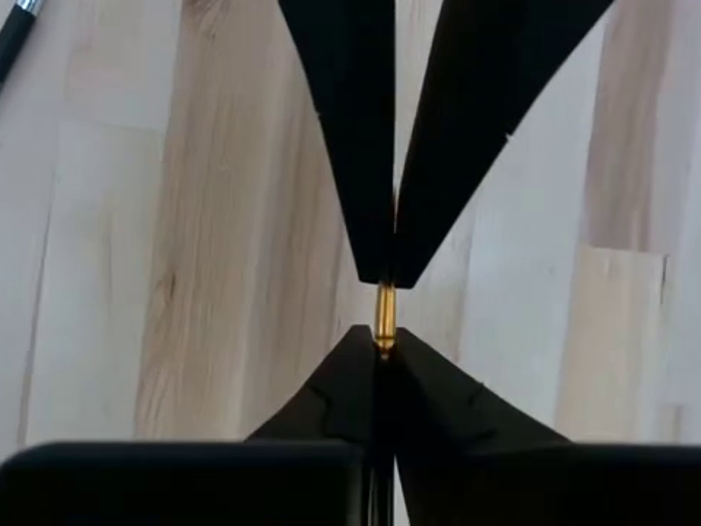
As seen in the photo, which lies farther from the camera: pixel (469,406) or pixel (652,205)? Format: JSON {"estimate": "pixel (652,205)"}
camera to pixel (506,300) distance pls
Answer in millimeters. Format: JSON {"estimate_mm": 200}
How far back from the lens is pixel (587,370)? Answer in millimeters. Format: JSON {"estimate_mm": 202}
